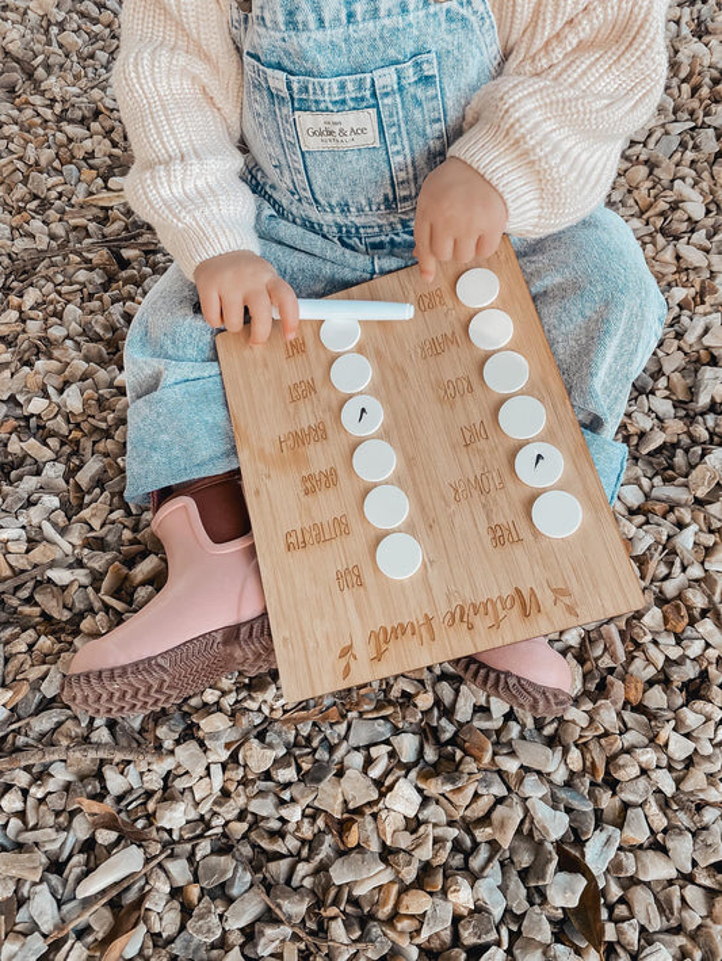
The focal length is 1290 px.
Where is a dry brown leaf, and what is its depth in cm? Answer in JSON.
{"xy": [585, 902], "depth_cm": 83.2}
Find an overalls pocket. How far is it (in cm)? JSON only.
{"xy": [348, 133], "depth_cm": 85.8}
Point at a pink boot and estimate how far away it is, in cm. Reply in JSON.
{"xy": [184, 611], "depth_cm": 86.7}
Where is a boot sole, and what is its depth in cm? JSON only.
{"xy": [172, 671], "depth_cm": 86.2}
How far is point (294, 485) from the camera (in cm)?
81.9
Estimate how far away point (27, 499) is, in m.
1.014
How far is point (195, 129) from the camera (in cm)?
88.8
